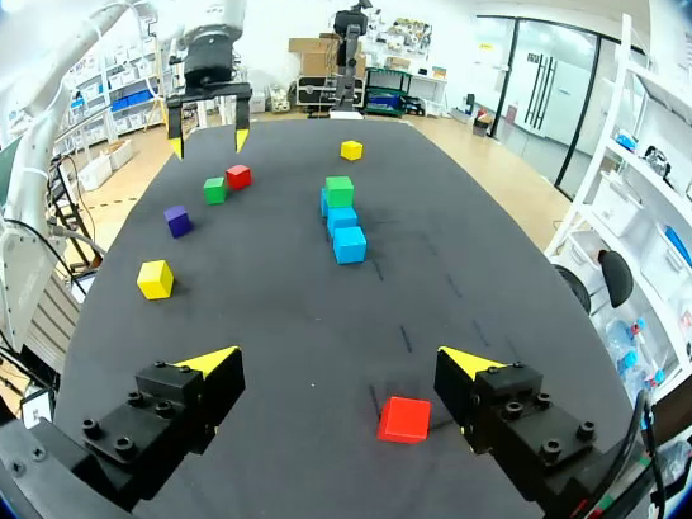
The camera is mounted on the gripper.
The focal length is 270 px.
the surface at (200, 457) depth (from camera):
5.6 in
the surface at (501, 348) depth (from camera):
9.3 in
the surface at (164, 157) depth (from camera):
88.2 in
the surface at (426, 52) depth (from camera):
133.2 in
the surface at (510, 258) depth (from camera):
13.4 in
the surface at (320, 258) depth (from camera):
12.2 in
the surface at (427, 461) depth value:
6.2 in
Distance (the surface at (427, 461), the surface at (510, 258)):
11.9 in
